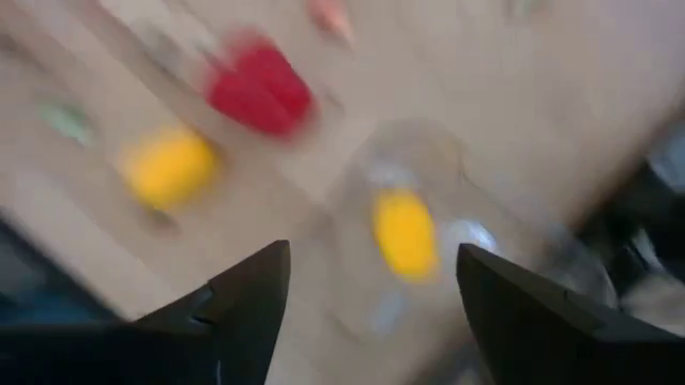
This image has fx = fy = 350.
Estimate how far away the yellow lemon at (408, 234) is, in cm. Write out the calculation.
True size ≈ 4.4 cm
Endpoints: (376, 237), (434, 233)
Size in the image = sqrt((434 - 376)^2 + (237 - 233)^2) = 58 px
Distance from the camera = focal length * true size / size in the image = 350 * 4.4 / 58 = 26.6 cm
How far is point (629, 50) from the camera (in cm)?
30.2
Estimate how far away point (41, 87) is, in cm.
29.6
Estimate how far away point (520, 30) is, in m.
0.299
